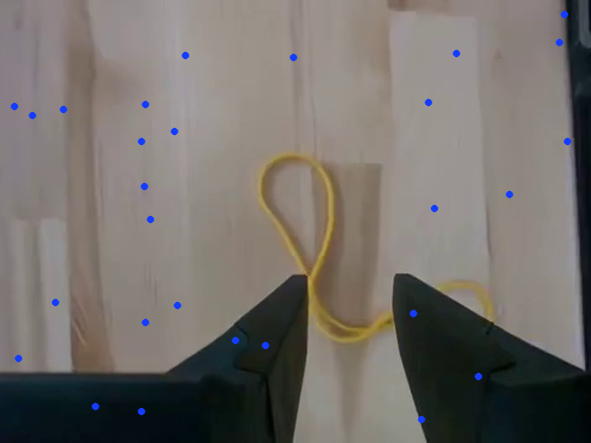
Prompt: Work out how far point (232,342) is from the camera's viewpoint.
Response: 6.7 centimeters.

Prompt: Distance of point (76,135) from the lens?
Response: 15.4 centimeters.

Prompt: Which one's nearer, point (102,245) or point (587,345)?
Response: Point (102,245).

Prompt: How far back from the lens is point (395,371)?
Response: 17.1 centimeters.

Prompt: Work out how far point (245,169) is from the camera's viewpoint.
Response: 16.3 centimeters.

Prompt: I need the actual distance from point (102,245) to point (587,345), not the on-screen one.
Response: 22.6 centimeters.

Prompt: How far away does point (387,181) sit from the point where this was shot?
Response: 17.3 centimeters.

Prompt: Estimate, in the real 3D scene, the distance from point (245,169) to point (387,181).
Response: 6.1 centimeters.

